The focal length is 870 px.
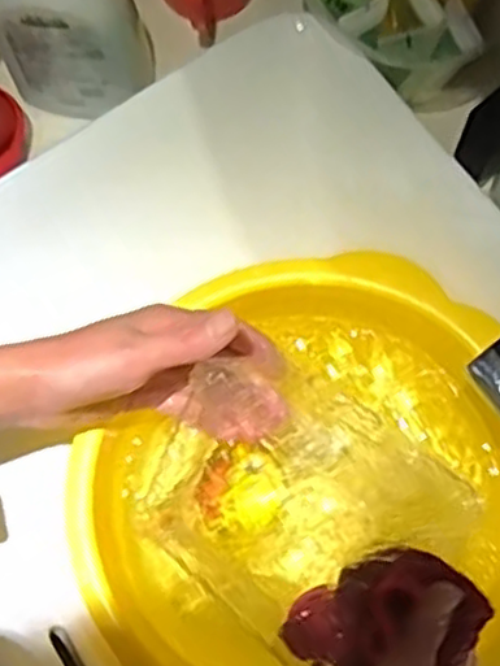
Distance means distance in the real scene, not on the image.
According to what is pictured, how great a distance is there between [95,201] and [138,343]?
0.181 meters

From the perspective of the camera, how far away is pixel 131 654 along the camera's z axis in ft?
1.589

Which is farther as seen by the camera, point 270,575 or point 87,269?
point 87,269

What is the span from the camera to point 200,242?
0.629 m

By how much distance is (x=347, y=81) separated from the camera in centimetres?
56.2

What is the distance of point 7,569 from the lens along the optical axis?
22.84 inches

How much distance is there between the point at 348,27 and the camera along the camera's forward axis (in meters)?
0.580

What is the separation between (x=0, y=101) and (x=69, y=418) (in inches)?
10.30

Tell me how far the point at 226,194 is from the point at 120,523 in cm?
24.1

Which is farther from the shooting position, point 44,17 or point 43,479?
point 43,479

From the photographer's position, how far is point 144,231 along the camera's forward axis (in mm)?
613

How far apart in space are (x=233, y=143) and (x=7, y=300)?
185mm

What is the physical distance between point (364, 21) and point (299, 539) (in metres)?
0.338

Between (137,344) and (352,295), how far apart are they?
0.509 ft

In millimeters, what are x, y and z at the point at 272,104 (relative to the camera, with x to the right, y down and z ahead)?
(15, -145, 575)

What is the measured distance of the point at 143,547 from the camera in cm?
54.1

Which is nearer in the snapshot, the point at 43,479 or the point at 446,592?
the point at 446,592

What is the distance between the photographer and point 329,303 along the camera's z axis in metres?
0.540

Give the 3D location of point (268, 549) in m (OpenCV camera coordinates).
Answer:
(0.012, 0.140, 0.547)

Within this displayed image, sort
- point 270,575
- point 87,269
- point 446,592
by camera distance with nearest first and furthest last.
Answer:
1. point 446,592
2. point 270,575
3. point 87,269

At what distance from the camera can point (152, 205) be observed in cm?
60.6

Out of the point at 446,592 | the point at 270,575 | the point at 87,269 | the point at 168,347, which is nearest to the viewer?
the point at 446,592

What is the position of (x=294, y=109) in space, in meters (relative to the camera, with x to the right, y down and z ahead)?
(0.029, -0.142, 0.575)
